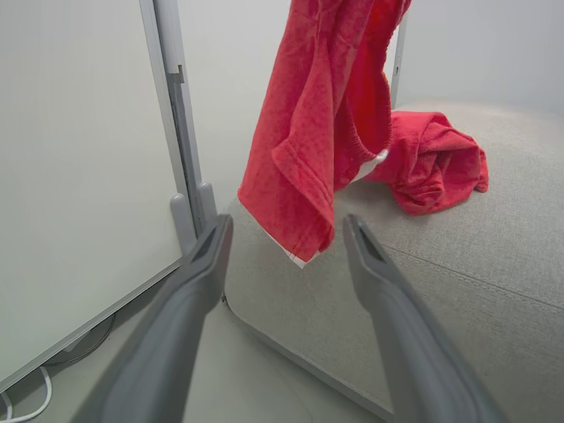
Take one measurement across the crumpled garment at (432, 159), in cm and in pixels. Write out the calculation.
True size ≈ 10.1 cm
Edge pixels: (398, 203), (456, 130)
Size in pixels = √((456 - 398)² + (203 - 130)²) = 93 px
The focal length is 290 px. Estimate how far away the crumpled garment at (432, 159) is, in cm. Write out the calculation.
Depth = focal length · true size / size in pixels = 290 · 10.1 / 93 = 31.5 cm
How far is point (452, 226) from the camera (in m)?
0.309
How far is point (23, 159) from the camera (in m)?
0.394
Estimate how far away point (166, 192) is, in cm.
61.8
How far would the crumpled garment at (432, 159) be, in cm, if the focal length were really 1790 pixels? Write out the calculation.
Depth = focal length · true size / size in pixels = 1790 · 10.1 / 93 = 194.4 cm
